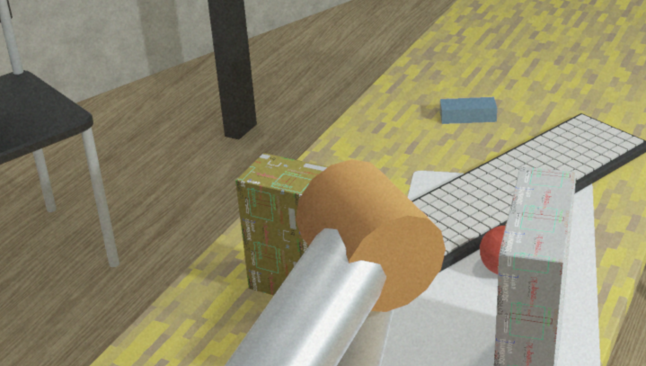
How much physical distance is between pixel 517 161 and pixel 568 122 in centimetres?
14.0

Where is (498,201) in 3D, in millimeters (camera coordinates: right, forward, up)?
(234, 1305, -25)

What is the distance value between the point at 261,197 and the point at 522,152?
0.466 meters

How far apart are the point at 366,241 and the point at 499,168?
77.4cm

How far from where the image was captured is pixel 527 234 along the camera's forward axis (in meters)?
0.903

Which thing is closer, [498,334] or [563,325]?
[498,334]

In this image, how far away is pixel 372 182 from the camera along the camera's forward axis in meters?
0.678

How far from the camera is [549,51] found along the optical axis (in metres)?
1.728

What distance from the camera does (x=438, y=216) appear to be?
1.284 m

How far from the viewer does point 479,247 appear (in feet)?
4.073

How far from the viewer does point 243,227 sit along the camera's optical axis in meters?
1.155

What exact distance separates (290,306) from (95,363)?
0.560 m

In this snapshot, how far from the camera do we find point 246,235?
1.160 metres

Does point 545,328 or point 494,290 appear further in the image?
point 494,290

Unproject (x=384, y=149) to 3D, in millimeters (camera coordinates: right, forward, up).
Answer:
(92, 1472, 50)

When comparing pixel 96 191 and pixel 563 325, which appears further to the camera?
pixel 96 191

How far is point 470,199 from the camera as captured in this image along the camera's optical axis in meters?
1.314

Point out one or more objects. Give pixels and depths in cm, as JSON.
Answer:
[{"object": "block", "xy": [468, 110], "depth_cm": 151.5}, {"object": "box", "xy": [533, 279], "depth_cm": 88.3}, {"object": "keyboard", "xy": [495, 179], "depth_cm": 135.5}]
